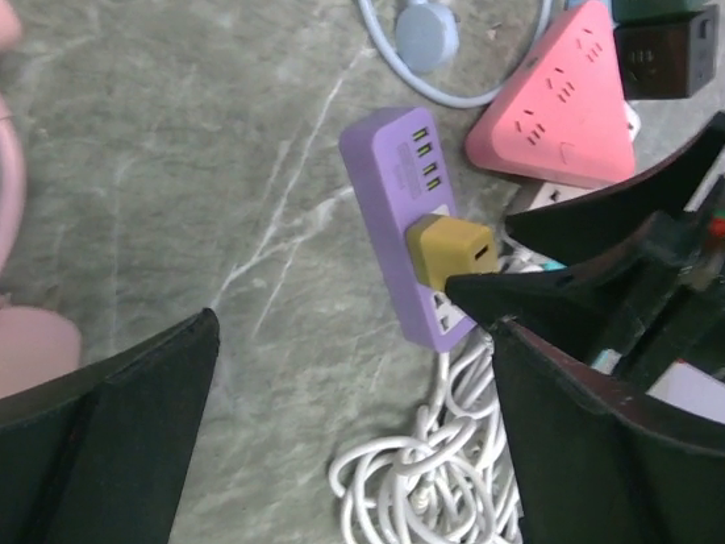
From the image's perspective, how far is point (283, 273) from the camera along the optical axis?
0.949ft

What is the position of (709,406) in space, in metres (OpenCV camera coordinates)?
(0.524, 0.203, 0.759)

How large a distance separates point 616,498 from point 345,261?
0.823ft

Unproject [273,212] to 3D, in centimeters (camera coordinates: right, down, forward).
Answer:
(-4.8, -3.2, 27.7)

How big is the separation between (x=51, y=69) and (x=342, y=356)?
0.21m

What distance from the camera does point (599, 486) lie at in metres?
0.08

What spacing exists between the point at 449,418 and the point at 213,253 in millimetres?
236

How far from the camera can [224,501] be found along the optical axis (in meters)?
0.29

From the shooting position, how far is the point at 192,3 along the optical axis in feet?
0.75

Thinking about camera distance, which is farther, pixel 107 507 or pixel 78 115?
pixel 78 115

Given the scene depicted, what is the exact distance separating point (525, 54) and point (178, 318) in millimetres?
316

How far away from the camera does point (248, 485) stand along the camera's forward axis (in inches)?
11.91

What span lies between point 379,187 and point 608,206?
11.8 cm

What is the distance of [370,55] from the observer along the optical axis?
297 millimetres

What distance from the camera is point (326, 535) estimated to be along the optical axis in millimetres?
354

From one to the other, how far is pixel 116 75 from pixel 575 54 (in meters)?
0.30

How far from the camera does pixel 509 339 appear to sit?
13.2cm

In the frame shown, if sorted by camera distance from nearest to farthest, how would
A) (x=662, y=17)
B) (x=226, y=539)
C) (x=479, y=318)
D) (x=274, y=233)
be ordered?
(x=479, y=318), (x=274, y=233), (x=226, y=539), (x=662, y=17)

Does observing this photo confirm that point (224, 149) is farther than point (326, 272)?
No

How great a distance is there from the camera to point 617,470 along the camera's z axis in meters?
0.07

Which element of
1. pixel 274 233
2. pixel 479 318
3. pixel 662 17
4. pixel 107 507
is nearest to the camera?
pixel 107 507

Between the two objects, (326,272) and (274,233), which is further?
(326,272)

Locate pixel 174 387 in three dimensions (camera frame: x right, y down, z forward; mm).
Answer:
(-43, 27, 120)
